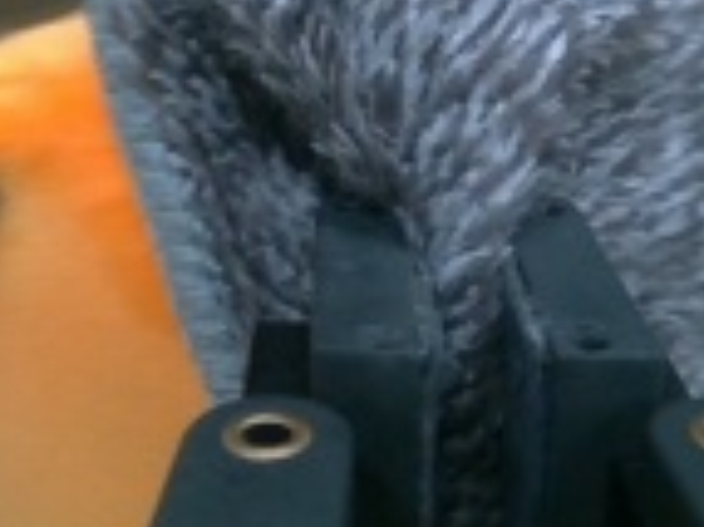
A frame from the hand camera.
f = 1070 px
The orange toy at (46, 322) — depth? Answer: 12.0 cm
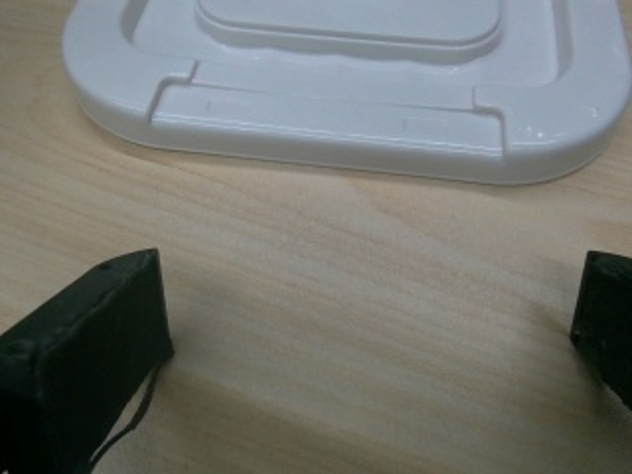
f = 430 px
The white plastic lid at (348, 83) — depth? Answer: 12.6 cm
